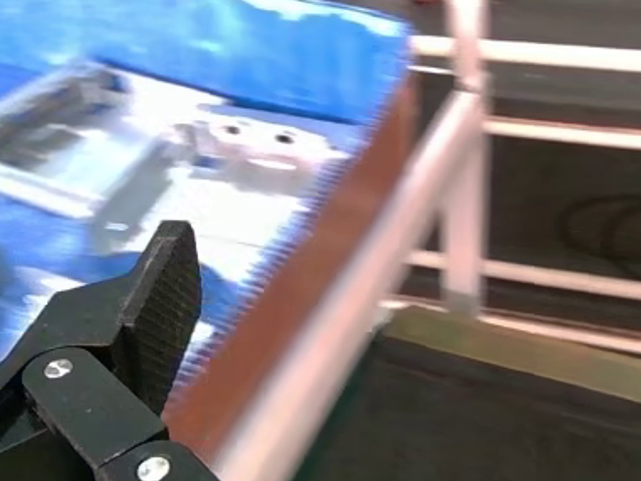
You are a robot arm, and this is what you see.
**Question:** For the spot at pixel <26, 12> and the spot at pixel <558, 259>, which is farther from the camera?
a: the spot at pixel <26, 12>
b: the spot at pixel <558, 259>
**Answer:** b

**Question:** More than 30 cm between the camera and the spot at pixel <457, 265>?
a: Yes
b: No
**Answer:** a

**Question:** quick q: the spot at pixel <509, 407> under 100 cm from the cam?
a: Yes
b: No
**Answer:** a

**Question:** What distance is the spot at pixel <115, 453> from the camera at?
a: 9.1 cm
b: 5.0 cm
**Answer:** a

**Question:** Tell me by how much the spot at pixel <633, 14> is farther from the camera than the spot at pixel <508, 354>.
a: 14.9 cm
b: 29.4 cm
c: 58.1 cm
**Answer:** c

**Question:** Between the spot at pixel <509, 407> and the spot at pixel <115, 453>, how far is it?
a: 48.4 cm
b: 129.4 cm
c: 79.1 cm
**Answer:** a

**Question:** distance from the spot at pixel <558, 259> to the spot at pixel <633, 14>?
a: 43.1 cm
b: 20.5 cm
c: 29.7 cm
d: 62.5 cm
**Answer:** a

